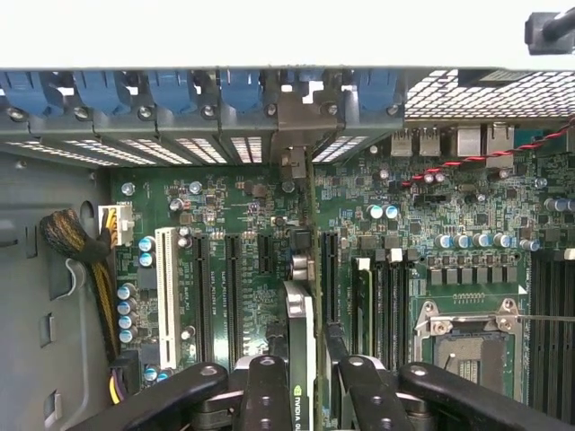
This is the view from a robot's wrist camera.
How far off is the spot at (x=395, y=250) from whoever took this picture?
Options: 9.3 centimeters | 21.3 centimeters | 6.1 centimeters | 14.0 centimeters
21.3 centimeters
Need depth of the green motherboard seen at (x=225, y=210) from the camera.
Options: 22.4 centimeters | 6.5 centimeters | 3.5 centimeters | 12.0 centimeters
22.4 centimeters
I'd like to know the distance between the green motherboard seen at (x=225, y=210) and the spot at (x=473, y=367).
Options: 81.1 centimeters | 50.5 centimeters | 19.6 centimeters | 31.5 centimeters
19.6 centimeters
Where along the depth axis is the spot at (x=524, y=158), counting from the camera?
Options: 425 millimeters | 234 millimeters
234 millimeters
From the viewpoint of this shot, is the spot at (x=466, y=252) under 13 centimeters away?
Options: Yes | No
No
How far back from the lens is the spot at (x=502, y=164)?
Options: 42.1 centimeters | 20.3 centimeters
20.3 centimeters
